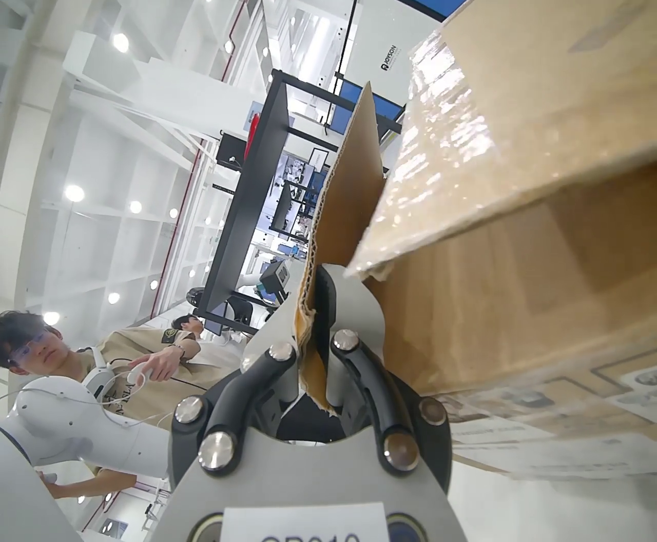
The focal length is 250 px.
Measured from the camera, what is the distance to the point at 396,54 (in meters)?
2.54

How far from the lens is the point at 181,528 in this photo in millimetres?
57

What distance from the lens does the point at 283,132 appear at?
966 millimetres

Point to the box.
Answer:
(514,267)

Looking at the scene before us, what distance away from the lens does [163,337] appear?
919 mm

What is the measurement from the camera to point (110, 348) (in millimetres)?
865

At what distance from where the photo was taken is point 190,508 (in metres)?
0.06

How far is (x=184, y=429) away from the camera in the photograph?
0.07 meters
